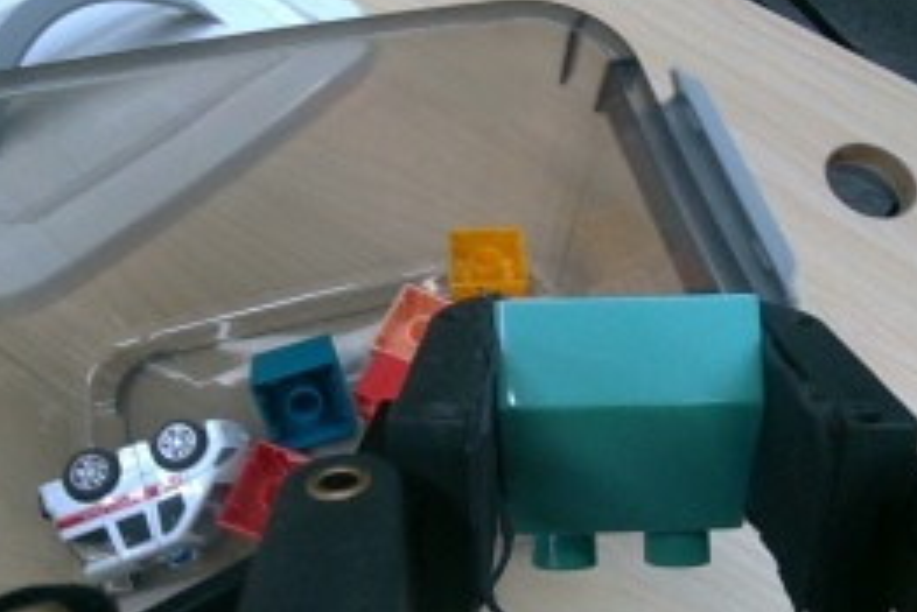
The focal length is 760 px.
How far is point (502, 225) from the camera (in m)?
0.34
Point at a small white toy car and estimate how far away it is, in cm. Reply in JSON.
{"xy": [138, 480], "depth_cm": 24.7}
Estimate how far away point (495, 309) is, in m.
0.10
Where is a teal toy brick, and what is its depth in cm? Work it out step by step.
Pixel: (621, 414)
Endpoints: (630, 299), (630, 529)
Size in the image = 529 − 299 = 230 px
Physical size ≈ 2.8 cm
Depth = focal length × physical size ÷ size in the image = 760 × 2.8 ÷ 230 = 9.3 cm
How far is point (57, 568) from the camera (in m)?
0.27
